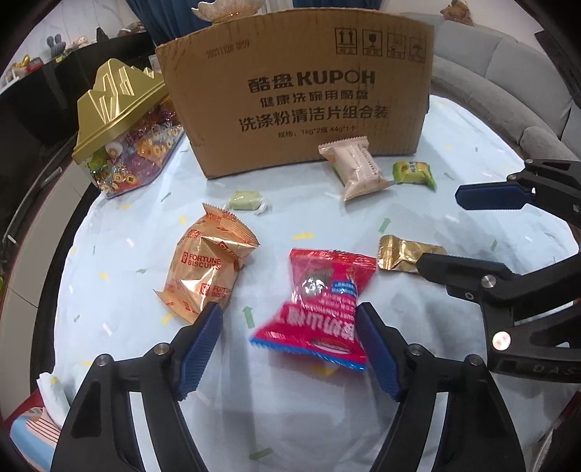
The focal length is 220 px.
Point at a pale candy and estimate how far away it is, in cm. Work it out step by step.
Location: (247, 202)
Opposite edges: (230, 198), (268, 204)
Size in pixels = sqrt((268 - 230)^2 + (204 - 198)^2) = 38 px
True size ≈ 3.3 cm
Depth = focal length * true size / size in pixels = 220 * 3.3 / 38 = 19.1 cm
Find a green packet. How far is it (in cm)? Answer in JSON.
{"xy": [414, 174], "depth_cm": 17.4}
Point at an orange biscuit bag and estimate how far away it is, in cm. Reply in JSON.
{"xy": [207, 265], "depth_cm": 12.5}
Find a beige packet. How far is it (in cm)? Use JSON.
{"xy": [358, 170], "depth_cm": 16.2}
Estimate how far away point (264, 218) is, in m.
0.18
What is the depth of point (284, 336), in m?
0.10
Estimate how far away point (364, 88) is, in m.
0.14
